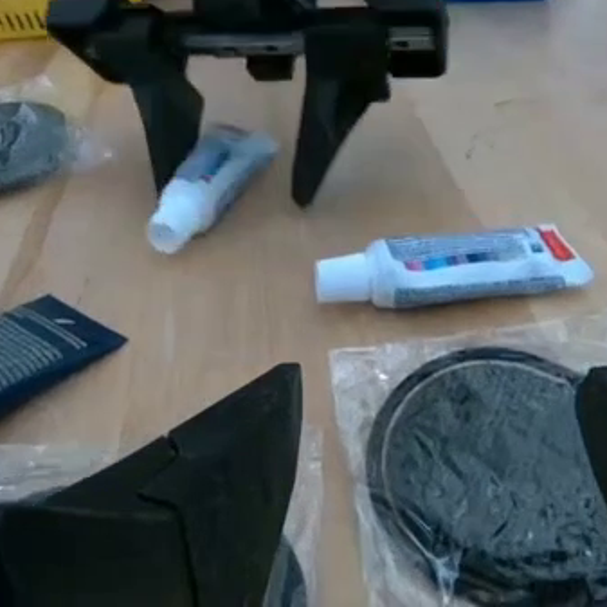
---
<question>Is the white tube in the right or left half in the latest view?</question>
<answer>Left.</answer>
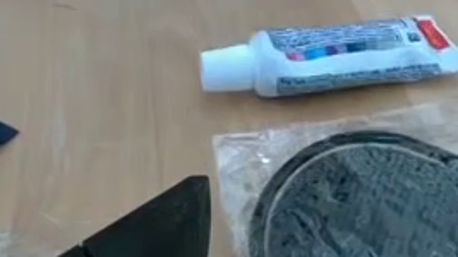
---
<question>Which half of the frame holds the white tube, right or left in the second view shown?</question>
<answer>Right.</answer>
